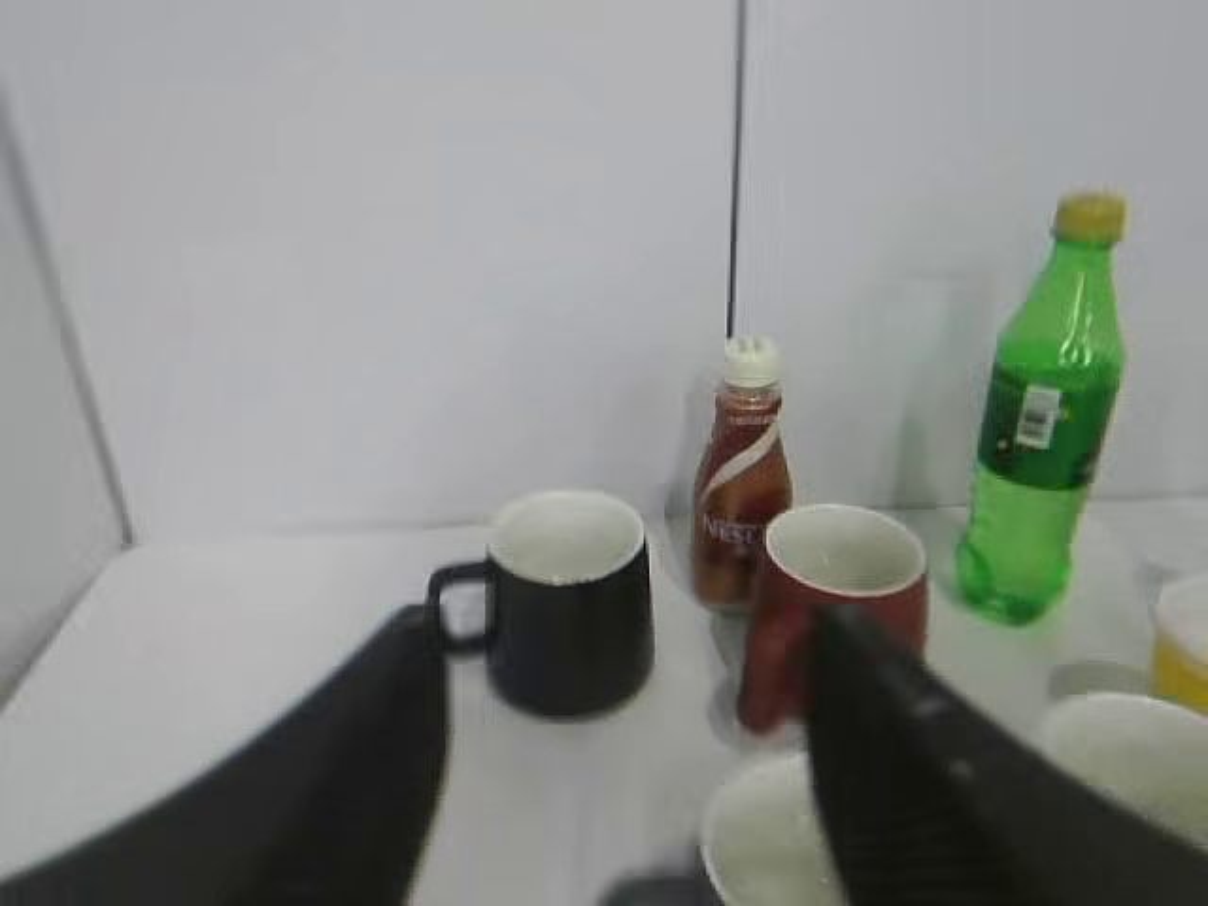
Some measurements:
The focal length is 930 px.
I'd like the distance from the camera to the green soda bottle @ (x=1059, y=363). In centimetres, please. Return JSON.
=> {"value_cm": 46.5}
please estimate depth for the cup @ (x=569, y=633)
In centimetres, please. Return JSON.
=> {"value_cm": 44.3}
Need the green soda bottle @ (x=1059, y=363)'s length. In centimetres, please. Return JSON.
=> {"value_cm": 23.8}
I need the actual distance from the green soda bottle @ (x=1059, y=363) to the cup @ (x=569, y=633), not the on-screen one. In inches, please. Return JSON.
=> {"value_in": 10.9}
